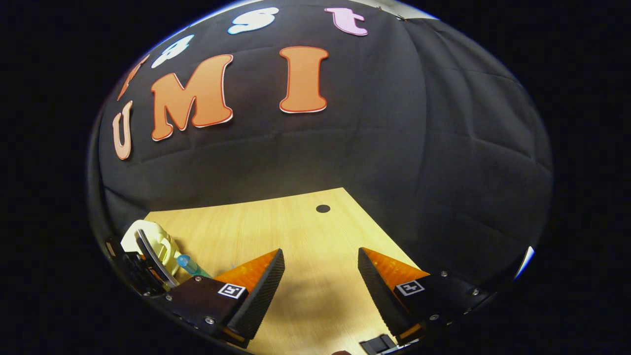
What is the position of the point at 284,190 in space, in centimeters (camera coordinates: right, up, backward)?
(-13.4, -3.9, -66.4)

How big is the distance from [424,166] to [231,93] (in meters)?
0.785

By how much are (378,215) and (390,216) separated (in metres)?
0.072

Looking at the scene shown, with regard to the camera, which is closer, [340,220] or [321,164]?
[340,220]

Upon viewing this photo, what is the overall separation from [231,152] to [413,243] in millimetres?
963

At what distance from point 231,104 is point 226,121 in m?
0.068

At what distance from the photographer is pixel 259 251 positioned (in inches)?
15.40

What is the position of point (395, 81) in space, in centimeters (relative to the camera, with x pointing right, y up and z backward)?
(33.2, 48.0, -48.1)

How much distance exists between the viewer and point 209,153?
1.579 ft

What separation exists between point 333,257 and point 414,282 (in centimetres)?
33.8

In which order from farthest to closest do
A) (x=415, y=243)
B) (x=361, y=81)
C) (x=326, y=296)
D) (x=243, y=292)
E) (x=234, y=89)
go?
1. (x=415, y=243)
2. (x=361, y=81)
3. (x=234, y=89)
4. (x=326, y=296)
5. (x=243, y=292)

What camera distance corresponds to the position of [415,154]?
0.559 m

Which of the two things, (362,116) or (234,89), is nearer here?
(234,89)

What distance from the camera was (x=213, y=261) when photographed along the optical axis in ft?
1.093

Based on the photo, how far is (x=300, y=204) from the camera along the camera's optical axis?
61.9 cm

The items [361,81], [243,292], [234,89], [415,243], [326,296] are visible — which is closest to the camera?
[243,292]

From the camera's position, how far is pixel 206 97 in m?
0.364

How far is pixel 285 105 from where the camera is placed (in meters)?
0.478

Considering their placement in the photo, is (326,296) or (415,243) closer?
(326,296)

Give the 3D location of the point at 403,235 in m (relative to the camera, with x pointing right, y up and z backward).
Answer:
(0.459, -0.318, -0.700)

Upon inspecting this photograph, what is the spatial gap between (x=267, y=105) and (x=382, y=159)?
22.30 inches

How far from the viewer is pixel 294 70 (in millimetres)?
409

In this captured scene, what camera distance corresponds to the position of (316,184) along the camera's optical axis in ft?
2.277
